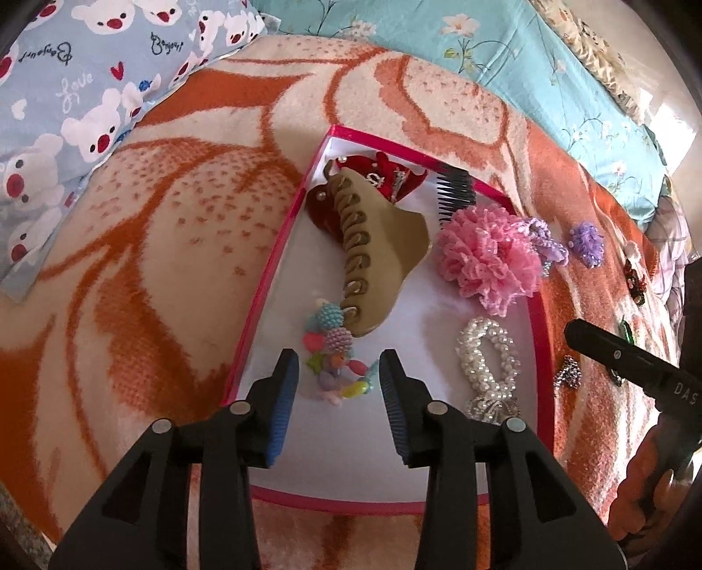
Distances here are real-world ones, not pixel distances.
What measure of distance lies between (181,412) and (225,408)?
0.061 meters

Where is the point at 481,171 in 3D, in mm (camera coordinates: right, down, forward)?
(196, -158, 308)

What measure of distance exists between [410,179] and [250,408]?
0.741ft

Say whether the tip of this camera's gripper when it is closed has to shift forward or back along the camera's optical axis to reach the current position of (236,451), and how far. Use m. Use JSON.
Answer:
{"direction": "back", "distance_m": 0.072}

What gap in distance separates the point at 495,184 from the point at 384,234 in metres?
0.263

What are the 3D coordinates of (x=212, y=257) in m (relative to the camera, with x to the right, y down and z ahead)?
(-0.082, -0.020, 0.164)

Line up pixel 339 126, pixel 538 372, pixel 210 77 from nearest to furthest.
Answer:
pixel 538 372, pixel 339 126, pixel 210 77

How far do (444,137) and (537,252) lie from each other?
202 mm

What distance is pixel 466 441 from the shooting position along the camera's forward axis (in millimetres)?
60

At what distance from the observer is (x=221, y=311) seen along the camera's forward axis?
0.485 feet

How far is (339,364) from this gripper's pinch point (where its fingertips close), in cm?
0.5

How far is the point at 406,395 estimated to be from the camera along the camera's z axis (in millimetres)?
87

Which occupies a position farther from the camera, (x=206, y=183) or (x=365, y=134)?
(x=365, y=134)

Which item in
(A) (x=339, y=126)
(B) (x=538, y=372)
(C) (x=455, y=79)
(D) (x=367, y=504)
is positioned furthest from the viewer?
(C) (x=455, y=79)

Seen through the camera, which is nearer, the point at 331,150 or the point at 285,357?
the point at 285,357

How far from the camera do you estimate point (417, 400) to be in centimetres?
8.4

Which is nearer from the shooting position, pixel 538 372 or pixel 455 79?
pixel 538 372

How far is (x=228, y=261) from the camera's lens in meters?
0.164

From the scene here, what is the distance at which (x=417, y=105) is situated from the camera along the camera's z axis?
12.73 inches

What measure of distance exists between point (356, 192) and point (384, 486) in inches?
7.02

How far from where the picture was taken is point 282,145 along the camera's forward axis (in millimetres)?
235

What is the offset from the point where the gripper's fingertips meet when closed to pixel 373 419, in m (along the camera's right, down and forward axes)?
(0.020, 0.037, 0.004)

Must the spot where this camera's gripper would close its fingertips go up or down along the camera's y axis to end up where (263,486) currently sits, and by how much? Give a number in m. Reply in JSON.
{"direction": "down", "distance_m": 0.061}

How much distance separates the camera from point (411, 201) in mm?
234

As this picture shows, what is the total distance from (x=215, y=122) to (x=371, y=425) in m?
0.310

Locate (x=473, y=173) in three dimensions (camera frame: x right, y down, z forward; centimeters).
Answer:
(17.8, -14.8, 30.0)

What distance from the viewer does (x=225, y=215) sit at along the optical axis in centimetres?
18.0
